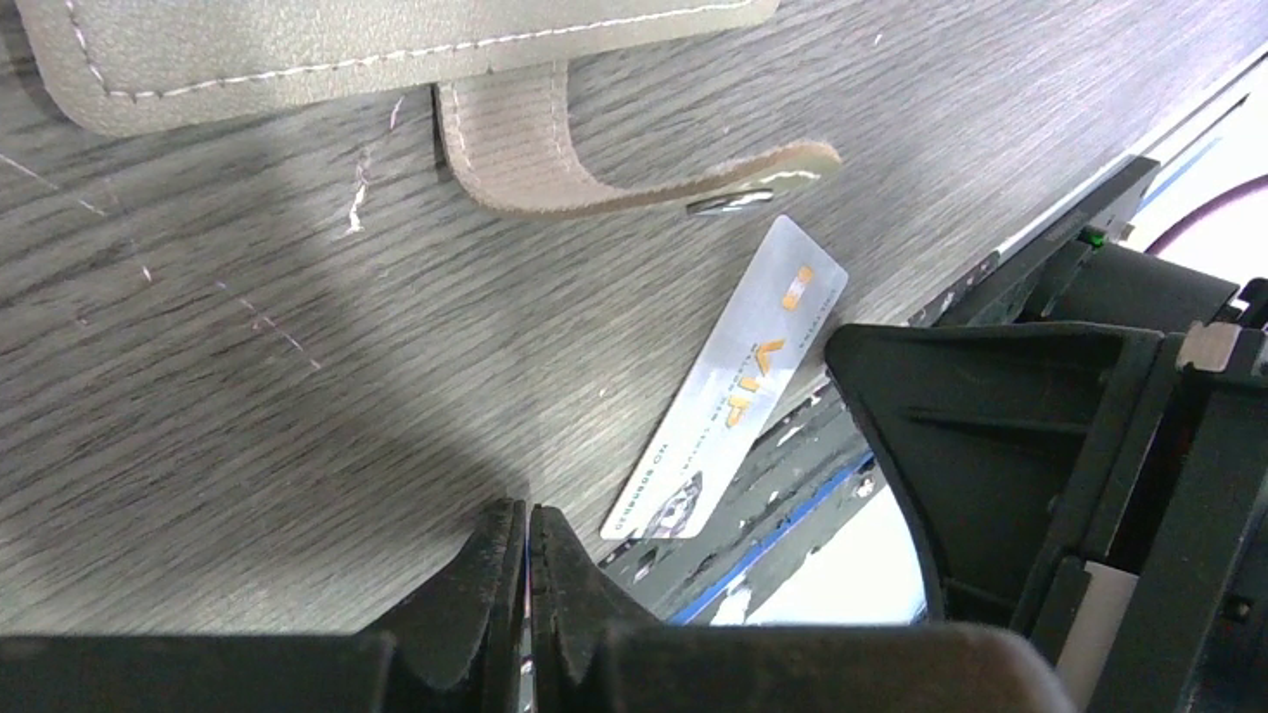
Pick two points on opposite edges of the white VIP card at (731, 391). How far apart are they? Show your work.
Actual size: about 8.6 cm
Endpoints: (649, 537), (816, 242)
Size in pixels = sqrt((816 - 649)^2 + (537 - 242)^2) = 339 px
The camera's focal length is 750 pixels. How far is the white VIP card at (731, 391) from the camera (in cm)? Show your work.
Distance from the camera = focal length * actual size / size in pixels = 750 * 8.6 / 339 = 19.0 cm
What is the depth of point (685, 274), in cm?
15.0
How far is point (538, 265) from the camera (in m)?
0.12
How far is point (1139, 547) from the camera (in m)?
0.14
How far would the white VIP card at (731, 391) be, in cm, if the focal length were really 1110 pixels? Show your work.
Distance from the camera = focal length * actual size / size in pixels = 1110 * 8.6 / 339 = 28.2 cm
